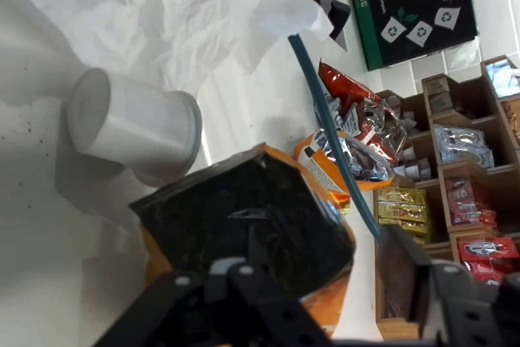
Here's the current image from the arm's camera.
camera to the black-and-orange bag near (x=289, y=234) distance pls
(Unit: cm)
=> 16.4 cm from the camera.
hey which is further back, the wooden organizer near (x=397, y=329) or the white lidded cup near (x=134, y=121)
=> The wooden organizer is more distant.
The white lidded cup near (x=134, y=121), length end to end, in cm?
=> It's 5.9 cm long.
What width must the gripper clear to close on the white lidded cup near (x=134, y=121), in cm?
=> I'd say 3.5 cm.
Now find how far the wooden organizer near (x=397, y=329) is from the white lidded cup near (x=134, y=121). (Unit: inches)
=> About 24.3 in.
